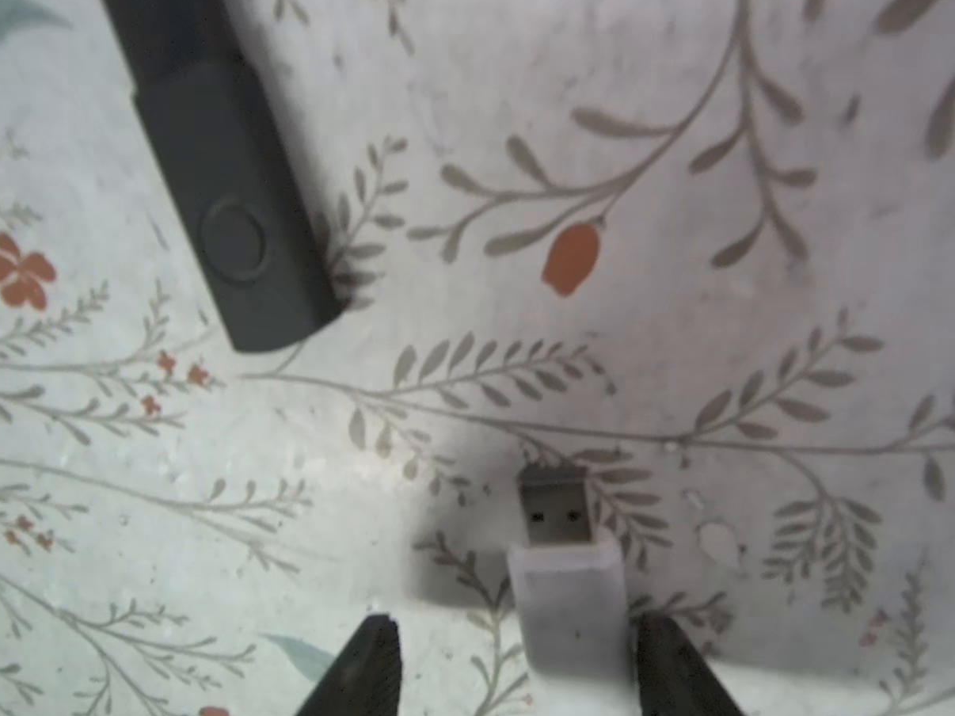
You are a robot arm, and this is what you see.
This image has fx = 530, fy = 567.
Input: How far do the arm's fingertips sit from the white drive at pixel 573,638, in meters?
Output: 0.011m from the fingertips.
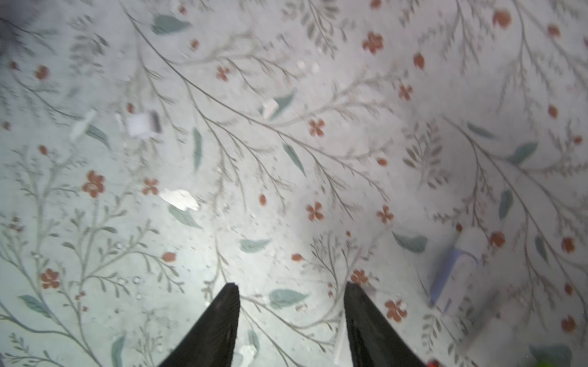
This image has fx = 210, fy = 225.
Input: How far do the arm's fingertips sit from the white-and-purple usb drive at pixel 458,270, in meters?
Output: 0.132m from the fingertips.
